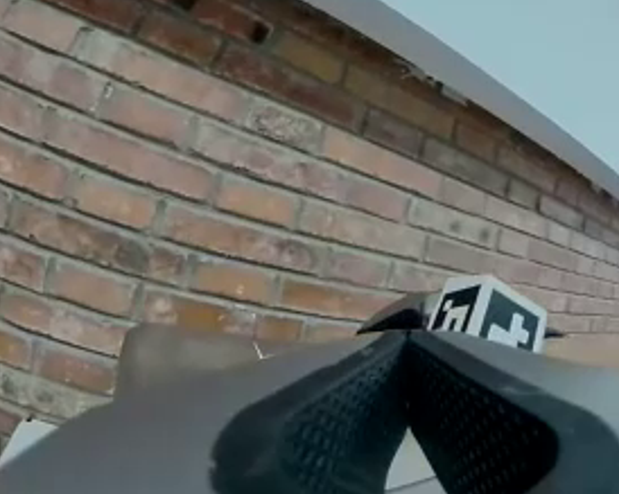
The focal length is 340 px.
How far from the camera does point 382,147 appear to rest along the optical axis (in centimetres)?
53.6

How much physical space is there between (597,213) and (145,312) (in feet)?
3.67

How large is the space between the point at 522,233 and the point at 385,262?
369 millimetres

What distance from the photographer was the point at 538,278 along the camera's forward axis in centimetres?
72.2

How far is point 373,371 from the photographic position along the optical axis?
97mm

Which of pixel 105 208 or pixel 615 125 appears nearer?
pixel 105 208

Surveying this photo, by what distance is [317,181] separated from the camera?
514mm

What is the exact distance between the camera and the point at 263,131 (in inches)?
18.81

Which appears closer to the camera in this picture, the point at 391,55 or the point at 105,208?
the point at 105,208

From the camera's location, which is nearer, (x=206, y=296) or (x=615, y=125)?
(x=206, y=296)

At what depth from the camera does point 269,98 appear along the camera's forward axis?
1.541ft

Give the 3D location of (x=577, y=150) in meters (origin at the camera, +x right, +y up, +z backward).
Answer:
(0.553, 0.184, -0.549)

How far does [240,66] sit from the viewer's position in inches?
17.68

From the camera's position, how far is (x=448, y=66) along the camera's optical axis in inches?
17.35

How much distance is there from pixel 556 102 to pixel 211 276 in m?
0.65

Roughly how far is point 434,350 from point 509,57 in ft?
1.78

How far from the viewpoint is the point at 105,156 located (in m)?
0.42

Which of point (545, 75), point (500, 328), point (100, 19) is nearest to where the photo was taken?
point (500, 328)

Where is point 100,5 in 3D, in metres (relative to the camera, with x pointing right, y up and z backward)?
(-0.305, 0.301, -0.377)

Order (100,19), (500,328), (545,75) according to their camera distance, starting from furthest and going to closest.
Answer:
(545,75), (100,19), (500,328)

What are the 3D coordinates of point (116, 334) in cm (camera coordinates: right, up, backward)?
(-26.3, -12.5, -46.7)

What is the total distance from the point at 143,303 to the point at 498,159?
2.230 ft

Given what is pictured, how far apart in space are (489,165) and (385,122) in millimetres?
259
